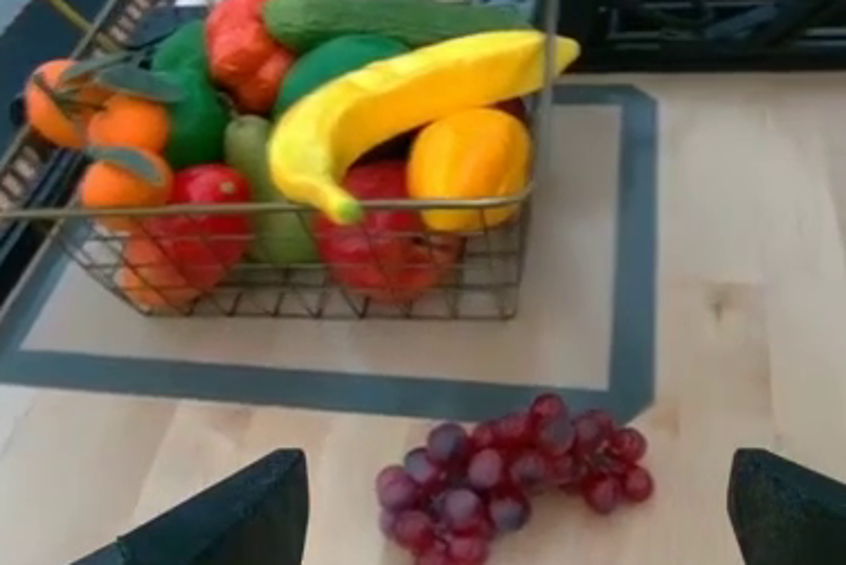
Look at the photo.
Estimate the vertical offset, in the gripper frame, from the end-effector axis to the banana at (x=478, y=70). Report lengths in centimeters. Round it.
Up by 7 centimeters.
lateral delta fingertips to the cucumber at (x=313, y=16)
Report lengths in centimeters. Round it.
Left by 9 centimeters.
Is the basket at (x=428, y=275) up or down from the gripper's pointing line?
Down.
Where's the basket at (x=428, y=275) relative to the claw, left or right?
Left.
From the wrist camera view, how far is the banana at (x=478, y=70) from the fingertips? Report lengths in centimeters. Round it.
31 centimeters.
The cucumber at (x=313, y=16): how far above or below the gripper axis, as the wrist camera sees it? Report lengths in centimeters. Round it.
Up by 10 centimeters.
